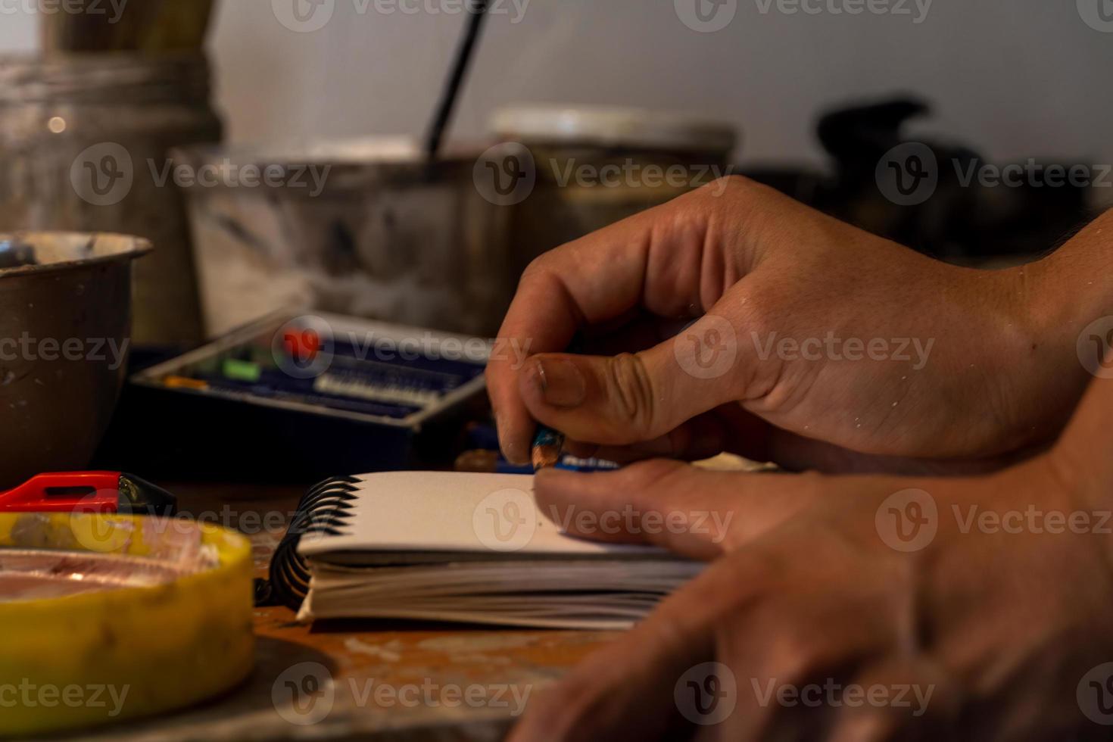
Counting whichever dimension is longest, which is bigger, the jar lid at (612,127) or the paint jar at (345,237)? The paint jar.
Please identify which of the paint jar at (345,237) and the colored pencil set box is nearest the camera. The colored pencil set box.
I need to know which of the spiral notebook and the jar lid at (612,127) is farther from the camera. The jar lid.
